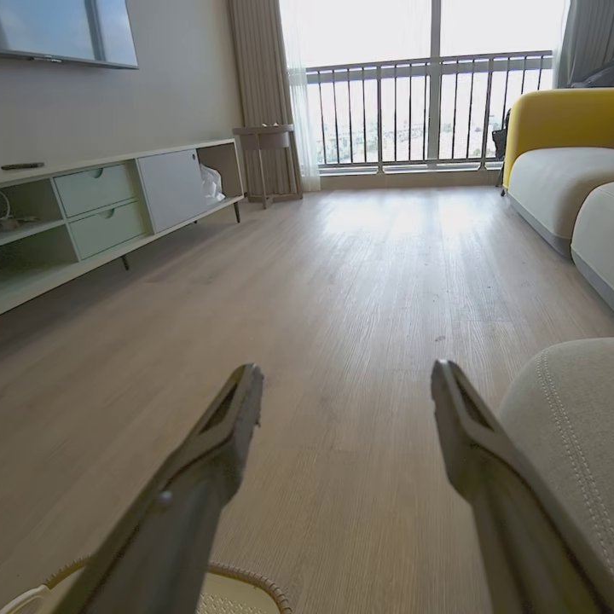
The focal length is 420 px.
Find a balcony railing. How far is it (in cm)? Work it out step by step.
Position in the image: (375, 99)
Endpoints: (428, 59), (436, 164)
Apparent size = √((436 − 428)² + (164 − 59)²) = 105 px
Physical size ≈ 78.4 cm
Distance = focal length × physical size ÷ apparent size = 420 × 78.4 ÷ 105 = 313.6 cm
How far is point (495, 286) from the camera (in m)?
1.472
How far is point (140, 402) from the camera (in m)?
1.009
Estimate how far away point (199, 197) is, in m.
2.150
